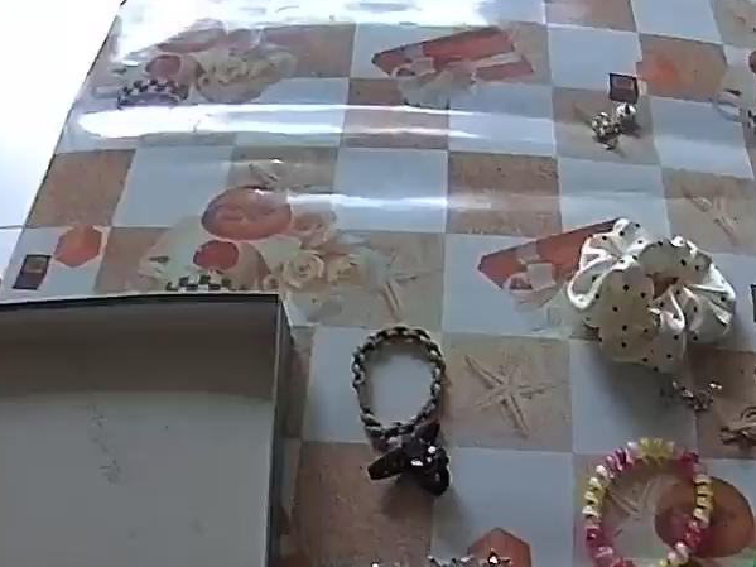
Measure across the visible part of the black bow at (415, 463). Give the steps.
Actual size ≈ 3.7 cm
Edges: (370, 476), (447, 454)
Apparent size = √((447 - 370)² + (476 - 454)²) = 80 px
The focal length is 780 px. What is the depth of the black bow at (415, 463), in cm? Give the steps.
Distance = focal length · actual size / apparent size = 780 · 3.7 / 80 = 36.1 cm
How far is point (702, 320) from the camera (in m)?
0.378
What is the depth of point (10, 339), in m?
0.402
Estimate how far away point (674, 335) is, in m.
0.369
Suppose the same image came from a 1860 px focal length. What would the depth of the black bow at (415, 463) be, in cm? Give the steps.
Distance = focal length · actual size / apparent size = 1860 · 3.7 / 80 = 86.0 cm
